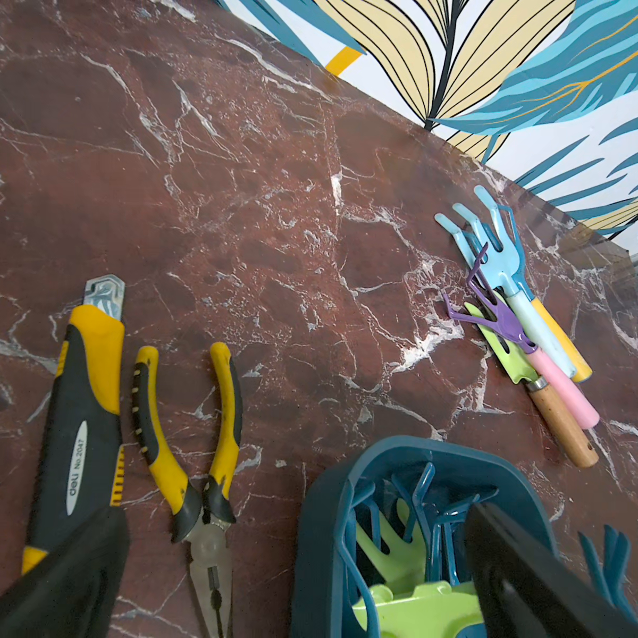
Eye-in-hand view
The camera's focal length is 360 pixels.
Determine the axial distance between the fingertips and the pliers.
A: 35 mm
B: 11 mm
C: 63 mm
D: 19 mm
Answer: C
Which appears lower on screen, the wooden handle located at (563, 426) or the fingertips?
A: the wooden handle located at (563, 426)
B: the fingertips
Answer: B
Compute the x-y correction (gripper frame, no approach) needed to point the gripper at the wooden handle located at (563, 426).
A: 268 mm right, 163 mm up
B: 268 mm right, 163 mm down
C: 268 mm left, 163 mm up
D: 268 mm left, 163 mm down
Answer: B
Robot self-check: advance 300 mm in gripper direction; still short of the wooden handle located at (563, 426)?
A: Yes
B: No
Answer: B
